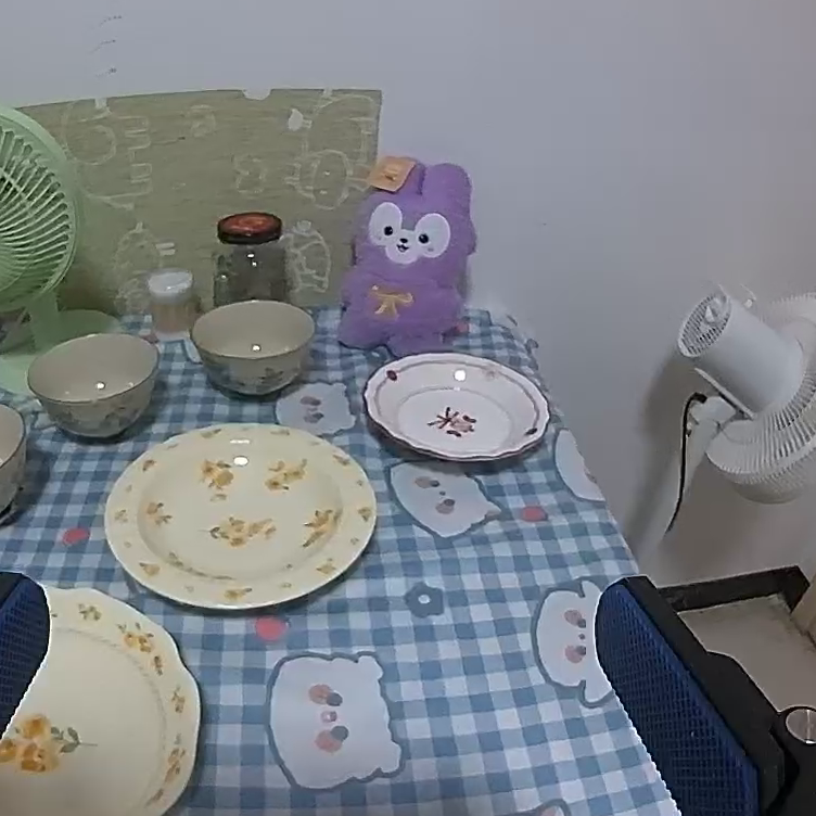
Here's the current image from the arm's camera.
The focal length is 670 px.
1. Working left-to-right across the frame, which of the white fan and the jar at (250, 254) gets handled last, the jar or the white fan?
The white fan.
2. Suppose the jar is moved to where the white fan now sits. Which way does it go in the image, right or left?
Right.
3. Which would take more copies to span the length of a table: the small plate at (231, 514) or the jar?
The jar.
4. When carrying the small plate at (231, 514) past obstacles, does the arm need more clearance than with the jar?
Yes.
